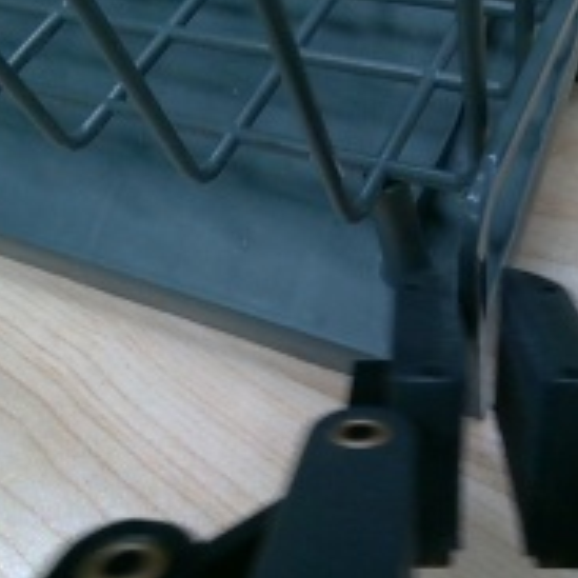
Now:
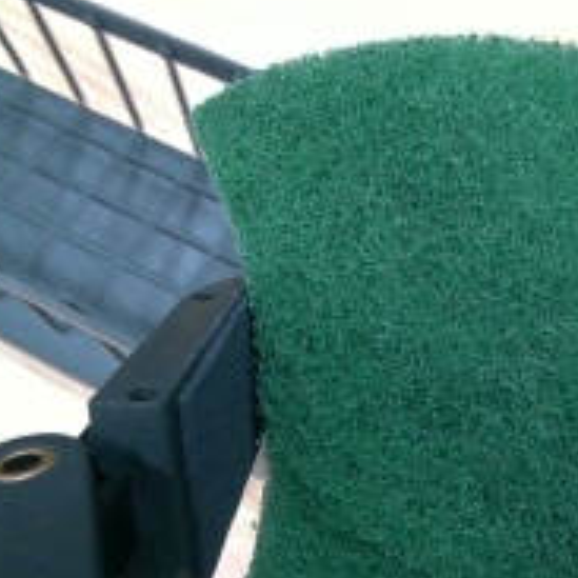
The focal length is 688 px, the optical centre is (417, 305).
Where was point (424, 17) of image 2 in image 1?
out of view
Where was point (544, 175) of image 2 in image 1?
out of view
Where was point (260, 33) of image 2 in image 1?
out of view
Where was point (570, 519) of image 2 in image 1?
out of view
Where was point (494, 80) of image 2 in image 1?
out of view
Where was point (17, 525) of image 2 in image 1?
on the gripper
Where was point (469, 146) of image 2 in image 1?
out of view
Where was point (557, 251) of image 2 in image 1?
out of view
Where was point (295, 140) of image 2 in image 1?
out of view
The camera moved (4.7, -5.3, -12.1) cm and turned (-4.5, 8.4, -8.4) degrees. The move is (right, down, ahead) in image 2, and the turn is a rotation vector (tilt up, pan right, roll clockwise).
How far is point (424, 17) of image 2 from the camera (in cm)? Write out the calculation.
Match in image 1: out of view, so can't triangulate
Estimated depth ≈ 36.2 cm
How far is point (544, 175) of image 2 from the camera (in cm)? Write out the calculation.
Match in image 1: out of view, so can't triangulate
Estimated depth ≈ 8.0 cm
